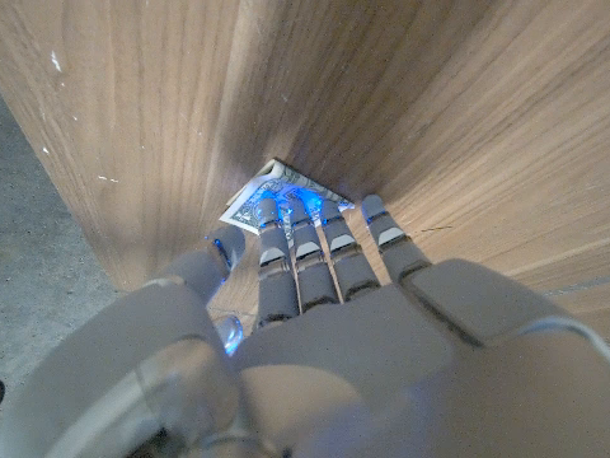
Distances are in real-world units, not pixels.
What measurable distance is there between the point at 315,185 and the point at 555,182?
137 mm

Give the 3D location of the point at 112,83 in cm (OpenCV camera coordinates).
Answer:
(-9.1, -6.3, 13.5)

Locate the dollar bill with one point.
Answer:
(250, 209)

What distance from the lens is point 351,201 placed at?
195 mm

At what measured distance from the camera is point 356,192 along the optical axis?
7.38 inches

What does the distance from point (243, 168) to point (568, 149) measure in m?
0.174

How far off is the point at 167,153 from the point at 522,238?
0.842 ft

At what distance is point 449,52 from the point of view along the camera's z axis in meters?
0.112

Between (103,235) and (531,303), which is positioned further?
(103,235)

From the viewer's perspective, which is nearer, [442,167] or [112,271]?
[442,167]

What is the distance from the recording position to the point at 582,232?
0.203 m

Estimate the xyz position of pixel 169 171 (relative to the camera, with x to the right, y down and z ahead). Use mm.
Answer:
(-88, -35, 186)

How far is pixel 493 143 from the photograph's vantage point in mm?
145

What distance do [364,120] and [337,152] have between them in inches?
0.93

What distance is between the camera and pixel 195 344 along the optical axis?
5.2 cm

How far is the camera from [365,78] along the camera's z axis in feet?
0.404

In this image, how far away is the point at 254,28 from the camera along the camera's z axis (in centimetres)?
11.1
